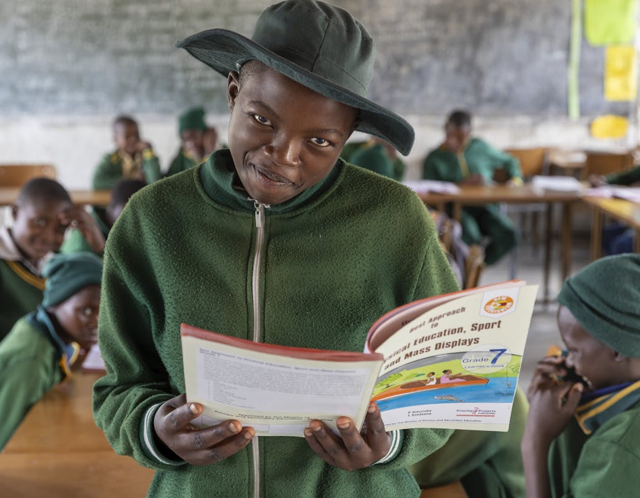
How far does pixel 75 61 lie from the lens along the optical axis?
6.78 meters

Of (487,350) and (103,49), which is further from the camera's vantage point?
(103,49)

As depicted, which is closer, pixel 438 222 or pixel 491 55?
pixel 438 222

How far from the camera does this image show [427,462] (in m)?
1.58

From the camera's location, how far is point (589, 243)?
7070 millimetres

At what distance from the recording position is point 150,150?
18.6ft

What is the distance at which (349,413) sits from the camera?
2.58 ft

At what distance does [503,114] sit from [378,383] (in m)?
6.54

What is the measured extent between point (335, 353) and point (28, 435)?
1.25 metres

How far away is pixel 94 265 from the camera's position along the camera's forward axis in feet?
7.56

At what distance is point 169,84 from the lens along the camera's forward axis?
689cm

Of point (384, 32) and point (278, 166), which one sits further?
point (384, 32)

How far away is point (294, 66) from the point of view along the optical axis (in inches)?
30.3

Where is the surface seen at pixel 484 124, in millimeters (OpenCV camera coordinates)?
(1456, -1099, 7037)

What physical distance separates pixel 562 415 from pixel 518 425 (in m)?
0.22

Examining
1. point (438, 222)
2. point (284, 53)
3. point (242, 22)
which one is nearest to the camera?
point (284, 53)

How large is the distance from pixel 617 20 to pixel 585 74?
1.69ft

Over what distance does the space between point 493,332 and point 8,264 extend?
2.39m

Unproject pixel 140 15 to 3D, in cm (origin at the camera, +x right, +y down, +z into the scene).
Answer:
(-152, -198, 675)

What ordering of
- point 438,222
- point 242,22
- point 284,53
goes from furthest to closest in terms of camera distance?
point 242,22, point 438,222, point 284,53

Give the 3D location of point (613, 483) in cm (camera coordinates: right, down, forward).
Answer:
(52, 41, 139)

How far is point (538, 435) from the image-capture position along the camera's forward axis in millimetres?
1659

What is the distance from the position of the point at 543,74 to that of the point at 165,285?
6624 millimetres
